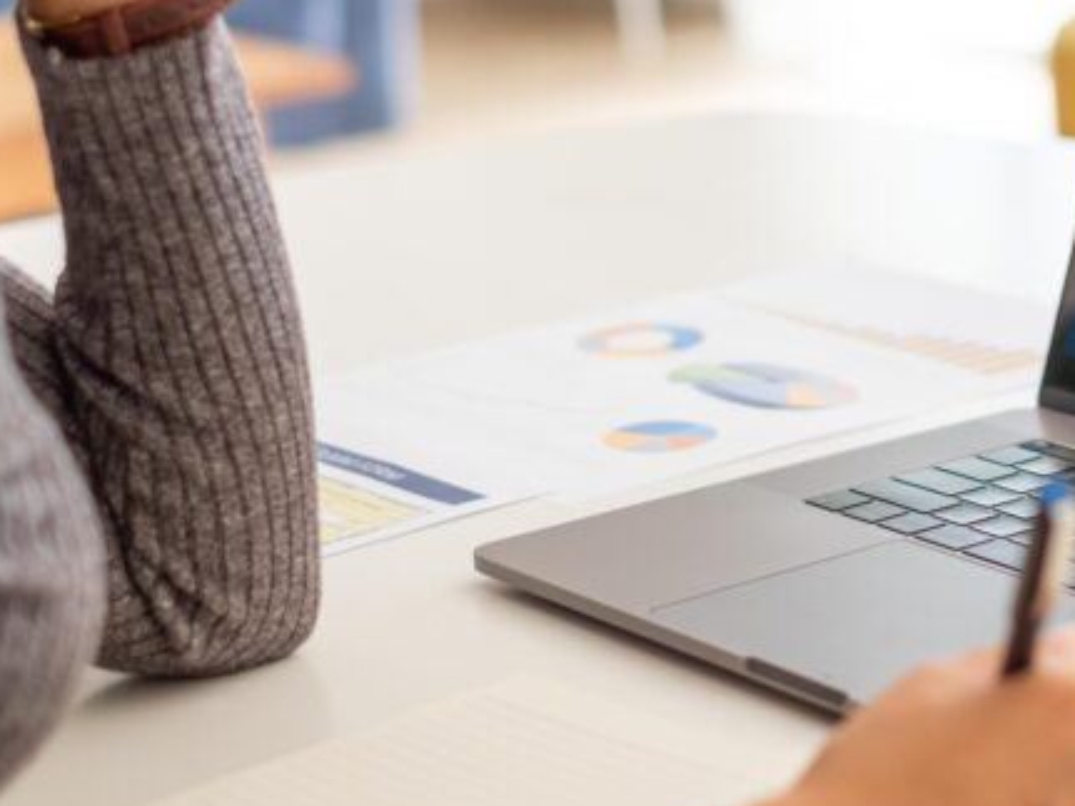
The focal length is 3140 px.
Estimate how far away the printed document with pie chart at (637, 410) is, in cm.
138.3
